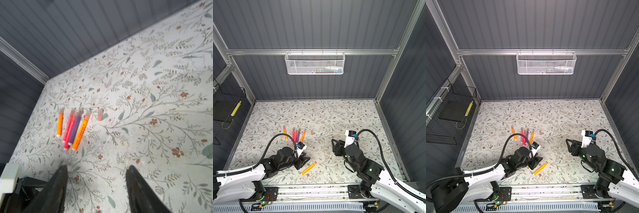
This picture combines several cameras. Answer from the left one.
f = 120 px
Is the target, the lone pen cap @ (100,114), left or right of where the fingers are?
right
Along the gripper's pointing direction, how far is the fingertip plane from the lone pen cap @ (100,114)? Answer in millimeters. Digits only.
272
